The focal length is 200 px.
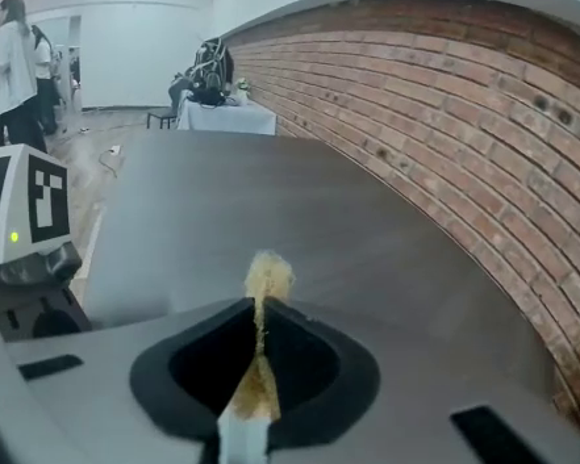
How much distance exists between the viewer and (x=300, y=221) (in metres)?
0.38

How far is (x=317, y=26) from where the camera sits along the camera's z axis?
73.6cm

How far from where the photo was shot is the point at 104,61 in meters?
1.75

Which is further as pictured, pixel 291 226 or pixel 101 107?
pixel 101 107

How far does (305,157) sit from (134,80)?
4.11 m

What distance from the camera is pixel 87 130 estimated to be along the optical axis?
68.72 inches

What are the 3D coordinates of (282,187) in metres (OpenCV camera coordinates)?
(-0.017, -0.104, 0.455)

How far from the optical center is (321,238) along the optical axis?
364 millimetres

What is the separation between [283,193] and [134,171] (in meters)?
0.34

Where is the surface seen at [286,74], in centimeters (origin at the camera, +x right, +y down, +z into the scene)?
(0.7, -101.6, 105.0)

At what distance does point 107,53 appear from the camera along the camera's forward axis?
1.68m

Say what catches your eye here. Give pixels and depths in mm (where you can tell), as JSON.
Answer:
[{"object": "brush", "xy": [267, 275], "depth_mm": 132}, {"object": "brick wall", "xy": [472, 132]}]

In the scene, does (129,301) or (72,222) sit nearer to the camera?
(129,301)

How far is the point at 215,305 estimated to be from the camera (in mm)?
218

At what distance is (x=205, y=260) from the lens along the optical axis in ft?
0.84

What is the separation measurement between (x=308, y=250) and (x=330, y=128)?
0.75 m

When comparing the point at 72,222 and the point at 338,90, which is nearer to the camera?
the point at 338,90

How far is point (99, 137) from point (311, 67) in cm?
284.8
